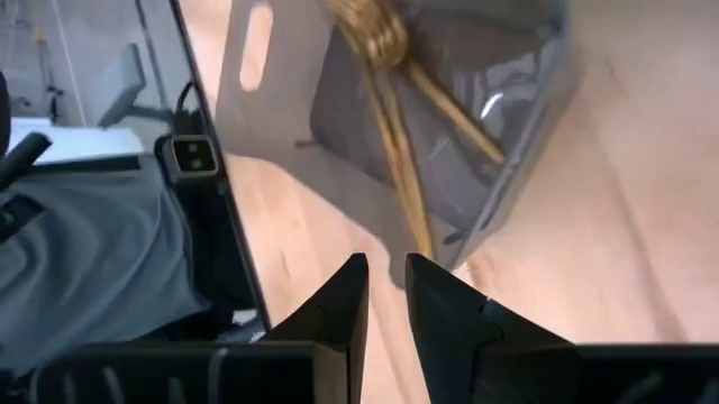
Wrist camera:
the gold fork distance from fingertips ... 0.198 m
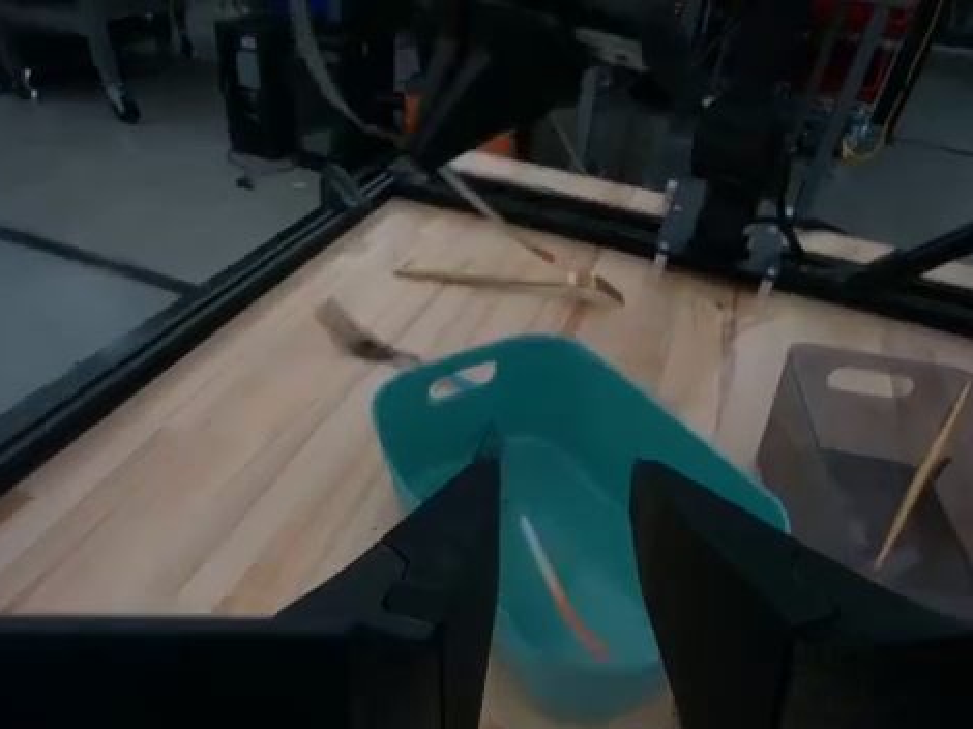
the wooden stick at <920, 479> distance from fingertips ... 0.376 m
